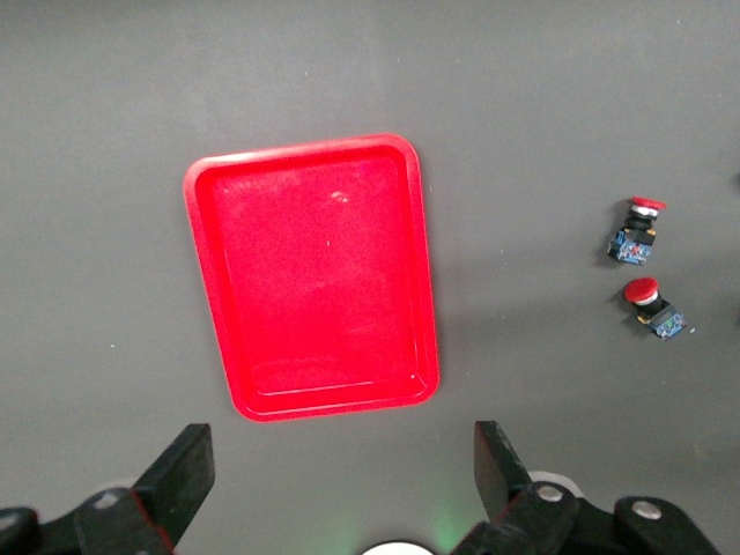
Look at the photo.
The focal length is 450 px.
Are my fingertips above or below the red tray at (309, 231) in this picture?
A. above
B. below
B.
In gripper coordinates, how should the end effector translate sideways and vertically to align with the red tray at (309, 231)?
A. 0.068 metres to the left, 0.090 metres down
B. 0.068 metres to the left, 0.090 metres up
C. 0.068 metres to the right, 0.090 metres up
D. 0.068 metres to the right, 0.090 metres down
B.
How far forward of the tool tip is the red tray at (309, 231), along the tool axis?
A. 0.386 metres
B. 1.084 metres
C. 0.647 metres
A.
